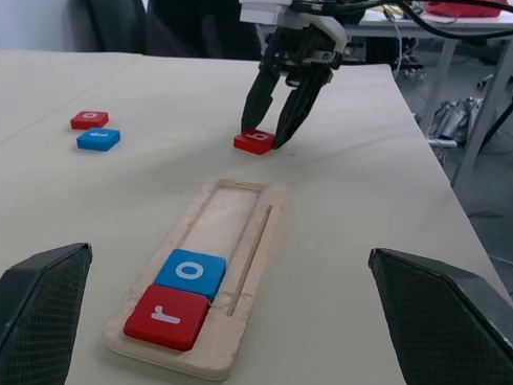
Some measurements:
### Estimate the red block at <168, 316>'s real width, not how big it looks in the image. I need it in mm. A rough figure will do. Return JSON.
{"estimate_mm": 32}

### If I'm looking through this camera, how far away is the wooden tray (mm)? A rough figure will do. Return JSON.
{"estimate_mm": 266}

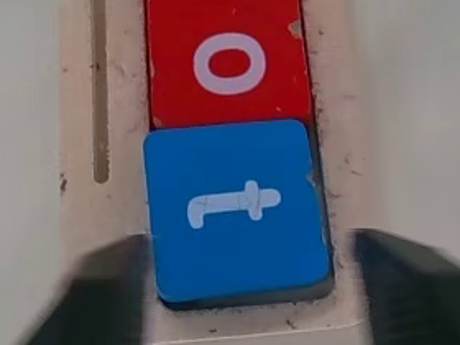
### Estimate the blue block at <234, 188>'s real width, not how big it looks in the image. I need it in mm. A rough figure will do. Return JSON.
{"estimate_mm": 30}

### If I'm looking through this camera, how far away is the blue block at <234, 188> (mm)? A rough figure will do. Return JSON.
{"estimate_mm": 117}

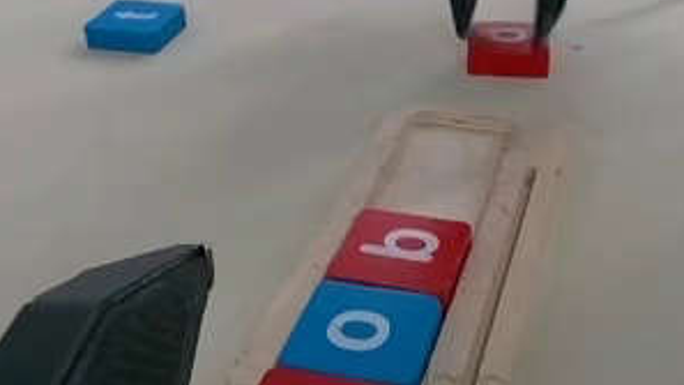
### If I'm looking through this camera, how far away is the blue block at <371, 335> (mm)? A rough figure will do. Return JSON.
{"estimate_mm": 213}

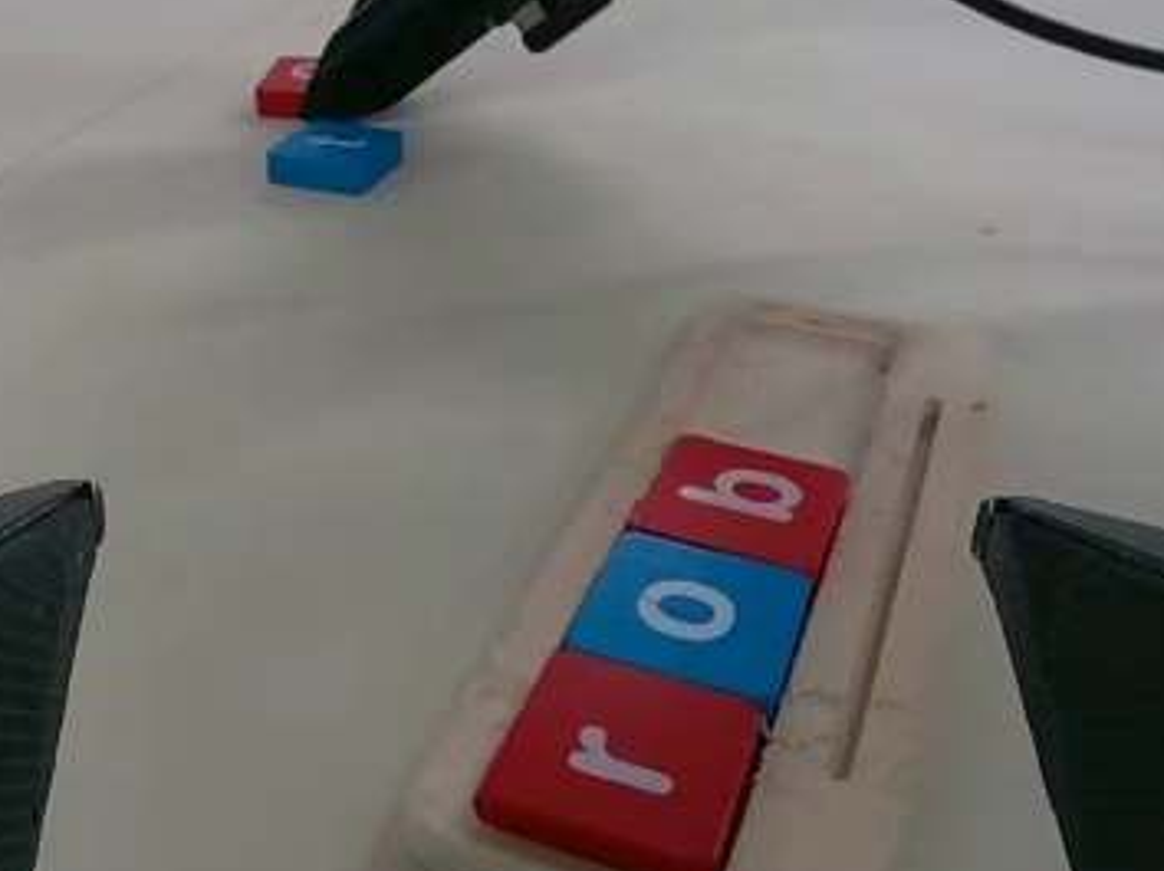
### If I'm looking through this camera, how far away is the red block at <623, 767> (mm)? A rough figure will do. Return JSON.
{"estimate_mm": 171}

